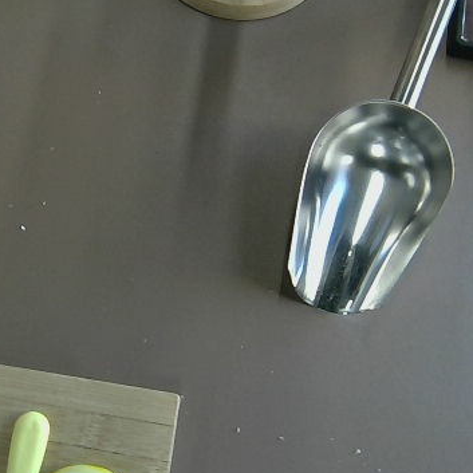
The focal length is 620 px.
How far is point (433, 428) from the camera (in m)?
0.414
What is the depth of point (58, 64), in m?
0.470
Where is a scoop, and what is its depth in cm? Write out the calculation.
Location: (378, 177)
Opposite edges: (330, 120), (452, 182)
Apparent size = sqrt((452 - 330)**2 + (182 - 120)**2) = 137 px
Actual size ~ 9.2 cm
Depth = focal length * actual size / apparent size = 620 * 9.2 / 137 = 41.6 cm
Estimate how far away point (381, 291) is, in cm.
42.3
